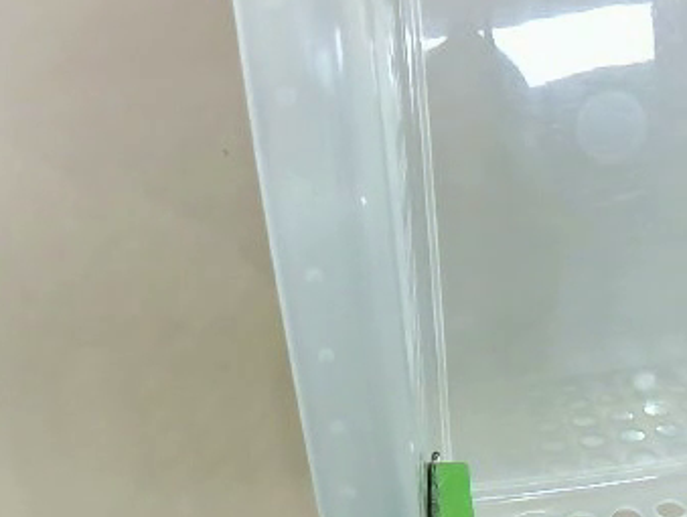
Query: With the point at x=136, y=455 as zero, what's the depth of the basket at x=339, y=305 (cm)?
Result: -15.0 cm
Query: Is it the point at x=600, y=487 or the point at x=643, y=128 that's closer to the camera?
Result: The point at x=643, y=128
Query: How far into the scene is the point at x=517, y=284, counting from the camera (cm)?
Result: 21.0 cm
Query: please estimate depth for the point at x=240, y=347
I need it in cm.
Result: 22.9 cm
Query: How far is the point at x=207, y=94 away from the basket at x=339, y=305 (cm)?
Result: 12.6 cm
